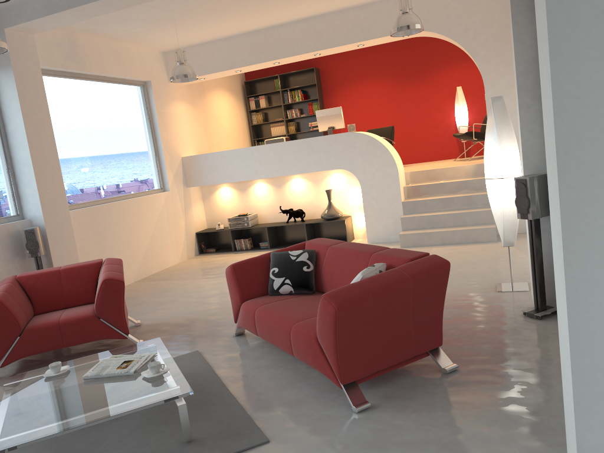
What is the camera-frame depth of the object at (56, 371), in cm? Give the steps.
Edges: (43, 374), (69, 367)
Physical size across the line of sight ≈ 18.1 cm
Size in pixels = √((69 − 43)² + (374 − 367)²) = 27 px
Focal length ≈ 520 px
Distance from the camera = focal length × physical size ÷ size in pixels = 520 × 18.1 ÷ 27 = 348.6 cm
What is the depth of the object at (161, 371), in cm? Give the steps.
Edges: (141, 374), (166, 366)
Physical size across the line of sight ≈ 16.7 cm
Size in pixels = √((166 − 141)² + (374 − 366)²) = 26 px
Distance from the camera = focal length × physical size ÷ size in pixels = 520 × 16.7 ÷ 26 = 334.0 cm
